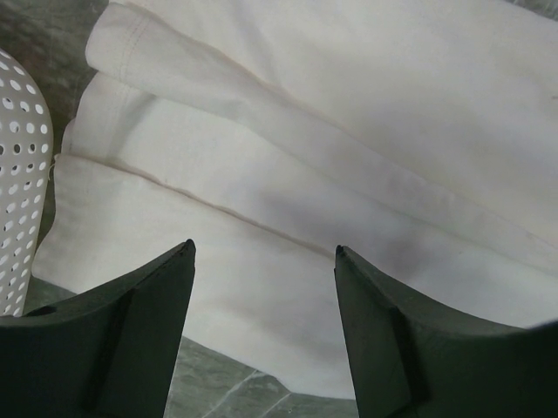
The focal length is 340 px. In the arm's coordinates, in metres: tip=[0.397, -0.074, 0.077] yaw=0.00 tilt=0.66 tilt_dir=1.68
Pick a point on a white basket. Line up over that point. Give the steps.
White basket: pixel (26, 126)
Where the gripper would land: (278, 217)
Gap right in the image ~ -0.136 m
Gap up in the image ~ 0.054 m
Image right, in the arm's axes = (cos(yaw), sin(yaw)) = (cos(0.00), sin(0.00)) = (1.000, 0.000)
Image up, in the arm's axes = (-sin(yaw), cos(yaw)) = (0.000, 1.000)
Move = gap right * image right + gap up * image up = -0.136 * (1.000, 0.000) + 0.054 * (0.000, 1.000) = (-0.136, 0.054) m
New position = tip + move = (0.397, -0.074) + (-0.136, 0.054) = (0.261, -0.020) m
Length of the move = sqrt((-0.136)**2 + 0.054**2) = 0.146 m
Lined up before the move (within 0.02 m)? 0.146 >= 0.02, so no
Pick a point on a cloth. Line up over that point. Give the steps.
Cloth: pixel (384, 128)
Where the gripper would land: (278, 217)
Gap right in the image ~ 0.060 m
Gap up in the image ~ 0.054 m
Image right, in the arm's axes = (cos(yaw), sin(yaw)) = (cos(0.00), sin(0.00)) = (1.000, 0.000)
Image up, in the arm's axes = (-sin(yaw), cos(yaw)) = (0.000, 1.000)
Move = gap right * image right + gap up * image up = 0.060 * (1.000, 0.000) + 0.054 * (0.000, 1.000) = (0.060, 0.054) m
New position = tip + move = (0.397, -0.074) + (0.060, 0.054) = (0.457, -0.020) m
Length of the move = sqrt(0.060**2 + 0.054**2) = 0.081 m
Lined up before the move (within 0.02 m)? 0.081 >= 0.02, so no
